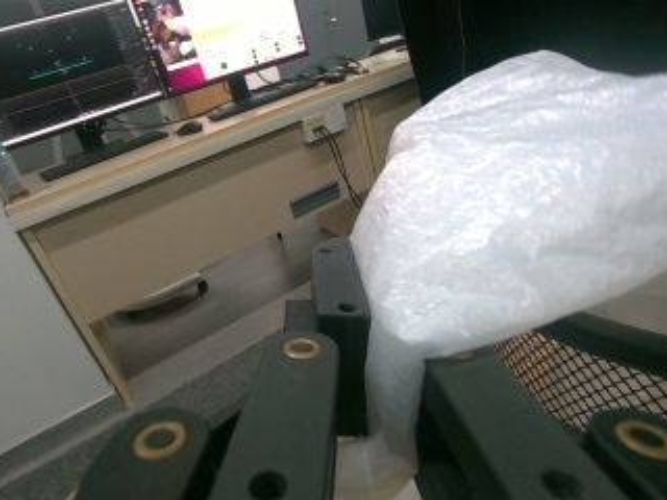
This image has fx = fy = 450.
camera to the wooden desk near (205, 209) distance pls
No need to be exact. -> roughly 57 in
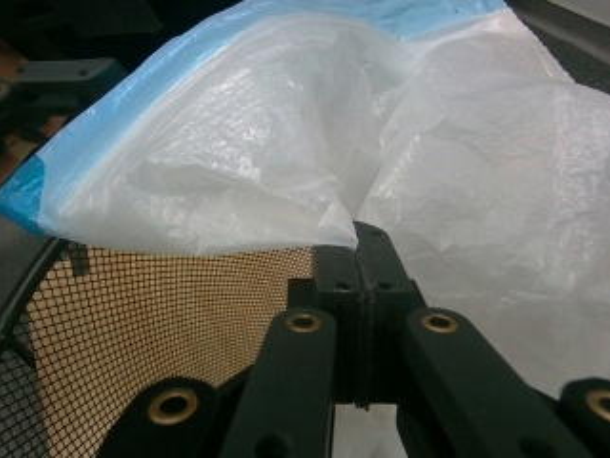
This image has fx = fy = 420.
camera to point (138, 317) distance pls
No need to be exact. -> roughly 18 in
